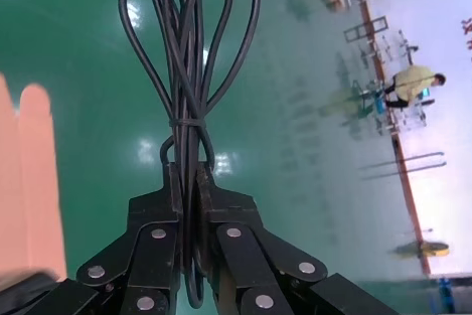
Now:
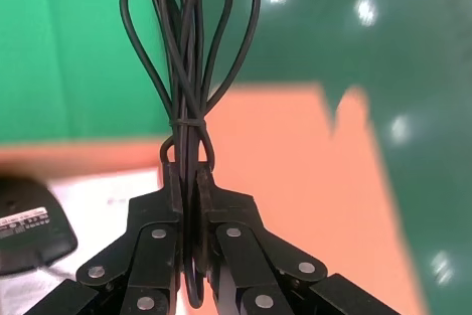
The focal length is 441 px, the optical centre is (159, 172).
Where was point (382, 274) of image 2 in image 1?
[36, 238]
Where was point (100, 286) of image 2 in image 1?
on the gripper
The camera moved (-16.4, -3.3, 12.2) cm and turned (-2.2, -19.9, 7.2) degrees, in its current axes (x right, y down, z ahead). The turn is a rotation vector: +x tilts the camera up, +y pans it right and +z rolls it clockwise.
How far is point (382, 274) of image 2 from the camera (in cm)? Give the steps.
In image 1: (36, 238)
Lens distortion: small
Corrected for the turn = (36, 238) rotated by (2.2, 19.9, -7.2) degrees = (200, 224)
Shift in x = 200 - 382 = -182 px
Pixels from centre = 200 - 159 = 41 px
Depth = (focal length × move right - pixels from centre × move ahead) / shift = (441 × (-16.4) - 41 × 12.2) / (-182) = (-7232.4 - 500.2) / (-182) = -7732.6 / (-182) = 42.5 cm
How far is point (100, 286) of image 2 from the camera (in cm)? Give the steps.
In image 1: it moves with the camera, so can't triangulate
Depth by eye ≈ 9.8 cm
